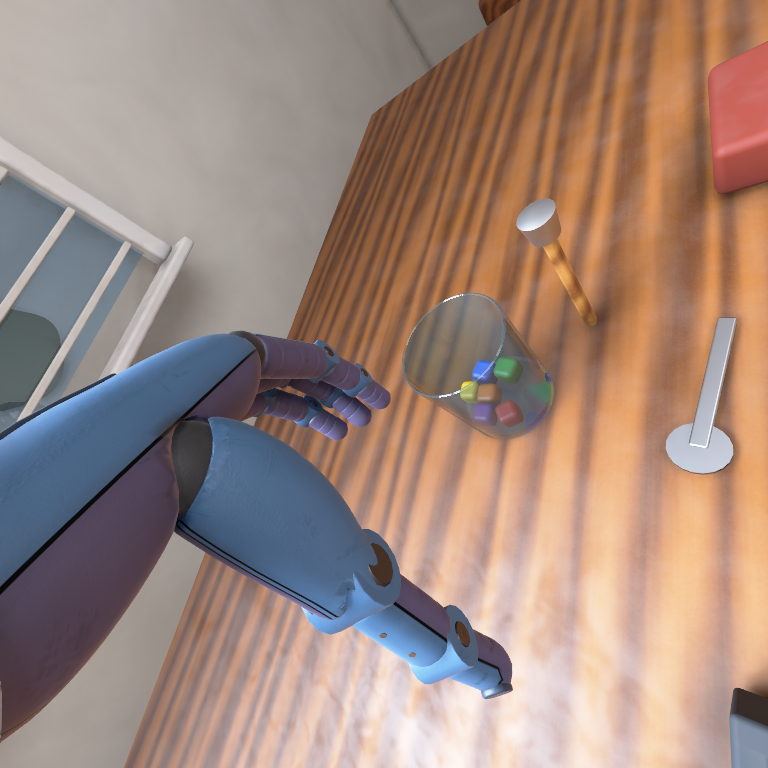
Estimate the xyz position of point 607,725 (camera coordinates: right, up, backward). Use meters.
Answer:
(0.148, -0.226, -0.246)

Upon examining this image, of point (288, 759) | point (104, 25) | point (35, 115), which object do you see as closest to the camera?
point (288, 759)

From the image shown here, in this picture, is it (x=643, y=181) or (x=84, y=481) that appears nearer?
(x=84, y=481)

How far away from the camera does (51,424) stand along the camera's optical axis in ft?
0.217

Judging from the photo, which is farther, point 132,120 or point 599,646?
point 132,120

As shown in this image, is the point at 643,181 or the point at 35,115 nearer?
the point at 643,181

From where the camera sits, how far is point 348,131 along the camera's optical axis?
1.706m

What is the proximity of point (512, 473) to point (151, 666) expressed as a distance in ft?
4.126

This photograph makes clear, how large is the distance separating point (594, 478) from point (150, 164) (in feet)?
4.544

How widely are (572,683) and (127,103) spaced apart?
61.54 inches

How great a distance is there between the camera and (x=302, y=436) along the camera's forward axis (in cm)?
60.7

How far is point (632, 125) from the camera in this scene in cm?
43.5

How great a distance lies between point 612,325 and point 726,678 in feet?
0.875

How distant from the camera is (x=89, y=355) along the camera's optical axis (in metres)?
0.975

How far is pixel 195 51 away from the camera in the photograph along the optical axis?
1214 mm

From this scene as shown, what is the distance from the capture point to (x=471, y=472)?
0.385 meters

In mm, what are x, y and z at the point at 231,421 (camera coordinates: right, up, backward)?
(-36, -9, -88)

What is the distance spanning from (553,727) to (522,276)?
419mm

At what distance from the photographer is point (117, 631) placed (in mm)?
991

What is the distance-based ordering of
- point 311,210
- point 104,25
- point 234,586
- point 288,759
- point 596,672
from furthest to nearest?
point 311,210 → point 104,25 → point 234,586 → point 288,759 → point 596,672

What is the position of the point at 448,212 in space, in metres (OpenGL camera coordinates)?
(0.105, 0.278, -0.601)

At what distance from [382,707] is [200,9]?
1883mm

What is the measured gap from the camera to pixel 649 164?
39.9 centimetres
